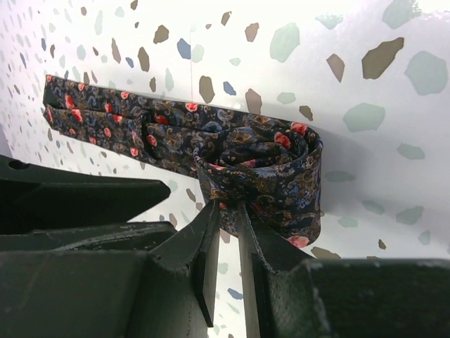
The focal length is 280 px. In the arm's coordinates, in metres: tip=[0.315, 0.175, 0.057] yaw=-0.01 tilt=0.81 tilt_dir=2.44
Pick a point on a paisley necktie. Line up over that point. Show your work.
Paisley necktie: pixel (260, 160)
Going straight down, the gripper lands at: (227, 206)
Gap right in the image ≈ 0.004 m
Gap up in the image ≈ 0.020 m
Image right, in the arm's axes = (cos(yaw), sin(yaw)) = (cos(-0.01), sin(-0.01)) = (1.000, -0.010)
Image up, in the arm's axes = (-sin(yaw), cos(yaw)) = (0.010, 1.000)
Move = gap right × image right + gap up × image up = 0.004 × (1.000, -0.010) + 0.020 × (0.010, 1.000) = (0.004, 0.020) m
Target = tip + move = (0.315, 0.175) + (0.004, 0.020) = (0.319, 0.195) m
Distance to move = √(0.004² + 0.020²) = 0.02040 m
Lined up to begin with (within 0.02 m)? 0.02040 ≥ 0.02, so no
